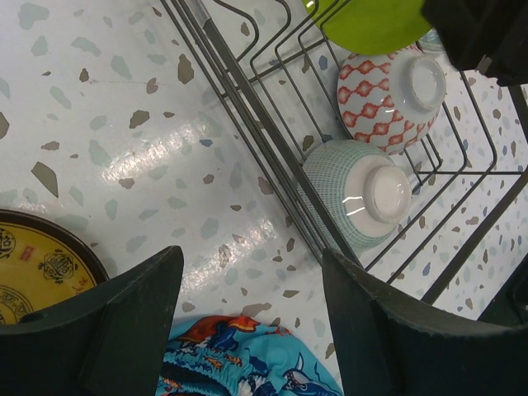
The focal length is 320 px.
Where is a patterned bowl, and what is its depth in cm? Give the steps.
Position in the image: (391, 94)
Edge pixels: (340, 108), (444, 93)
Span in pixels = sqrt((444 - 340)**2 + (108 - 93)**2) = 105 px
Real span ~ 10.0 cm
Distance from the camera = focal length * real span / span in pixels = 320 * 10.0 / 105 = 30.5 cm
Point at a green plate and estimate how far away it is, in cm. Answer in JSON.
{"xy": [367, 26], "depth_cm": 29.2}
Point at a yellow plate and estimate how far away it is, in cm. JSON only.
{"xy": [48, 267], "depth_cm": 22.2}
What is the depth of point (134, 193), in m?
0.253
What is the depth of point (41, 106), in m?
0.226
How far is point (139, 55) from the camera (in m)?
0.257
